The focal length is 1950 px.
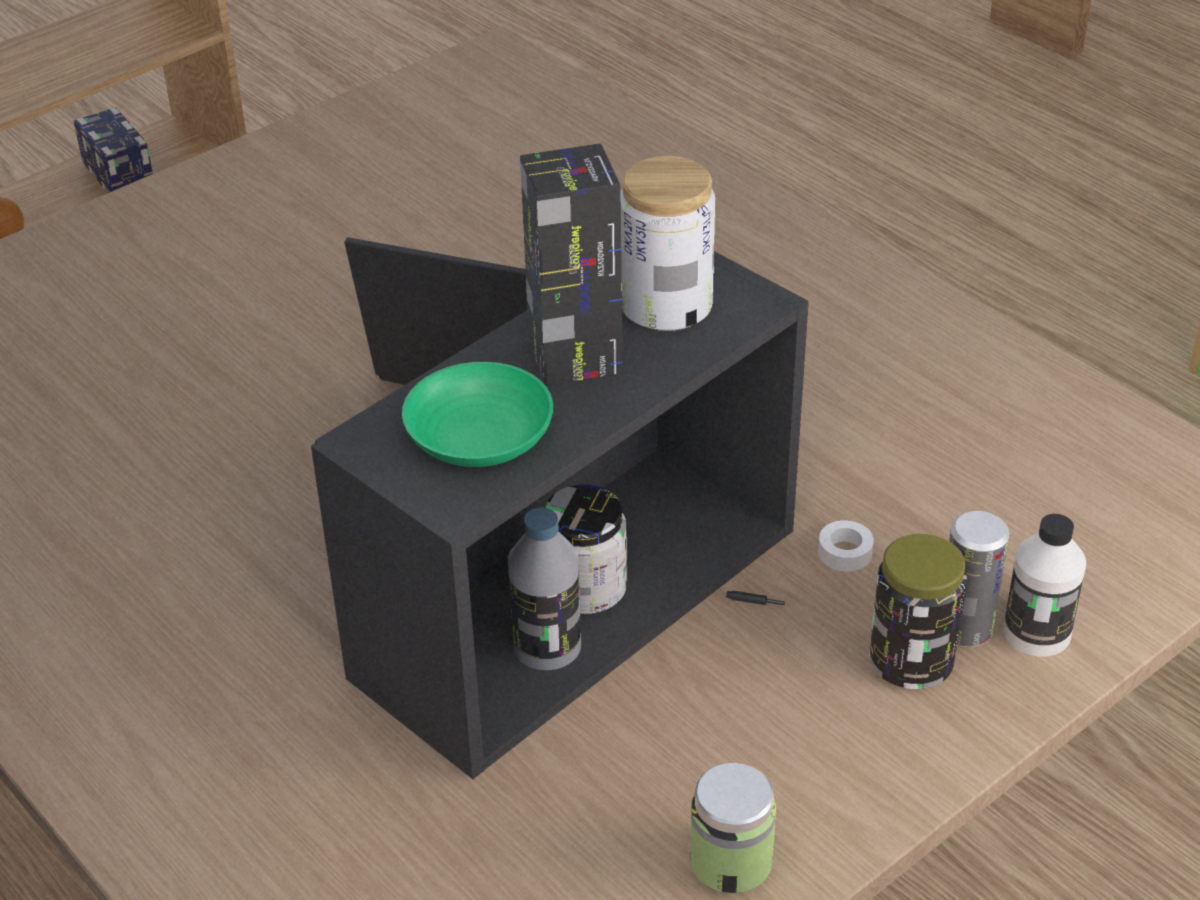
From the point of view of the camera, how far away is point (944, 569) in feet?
5.700

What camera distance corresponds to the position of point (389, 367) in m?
2.142

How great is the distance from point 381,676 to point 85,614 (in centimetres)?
33.4

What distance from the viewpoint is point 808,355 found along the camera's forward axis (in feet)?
7.178

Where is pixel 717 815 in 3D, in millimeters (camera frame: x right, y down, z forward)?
(95, 297, 1582)

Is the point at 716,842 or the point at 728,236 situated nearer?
the point at 716,842

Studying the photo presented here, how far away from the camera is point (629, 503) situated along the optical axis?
198.6cm

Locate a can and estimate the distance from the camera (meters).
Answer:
[980, 571], 1.777 meters

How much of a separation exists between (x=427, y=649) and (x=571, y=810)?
0.636 ft

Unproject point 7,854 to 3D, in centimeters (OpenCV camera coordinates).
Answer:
(-77.1, 52.6, 253.3)

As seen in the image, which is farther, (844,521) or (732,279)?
(844,521)

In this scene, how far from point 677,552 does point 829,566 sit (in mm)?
151

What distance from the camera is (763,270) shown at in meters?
2.312

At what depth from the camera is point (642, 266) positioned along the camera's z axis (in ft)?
5.596

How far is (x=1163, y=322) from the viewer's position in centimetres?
334.8

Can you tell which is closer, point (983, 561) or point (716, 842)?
point (716, 842)

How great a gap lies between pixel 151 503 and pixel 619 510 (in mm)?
521

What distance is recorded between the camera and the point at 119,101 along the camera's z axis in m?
3.960
